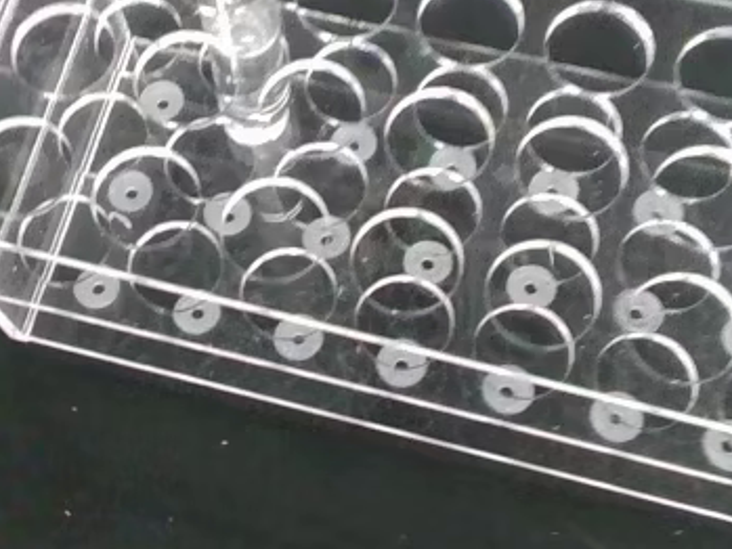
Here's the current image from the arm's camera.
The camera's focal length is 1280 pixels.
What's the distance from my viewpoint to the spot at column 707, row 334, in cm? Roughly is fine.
It's about 28 centimeters away.
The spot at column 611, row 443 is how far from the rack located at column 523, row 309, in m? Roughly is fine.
Roughly 0.03 meters in a straight line.
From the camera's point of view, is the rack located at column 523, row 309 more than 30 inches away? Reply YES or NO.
NO
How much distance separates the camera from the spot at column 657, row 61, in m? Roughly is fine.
Approximately 0.24 meters.
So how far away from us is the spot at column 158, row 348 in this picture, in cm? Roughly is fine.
Roughly 29 centimeters from the viewpoint.
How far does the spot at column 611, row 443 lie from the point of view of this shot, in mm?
About 277 millimeters.
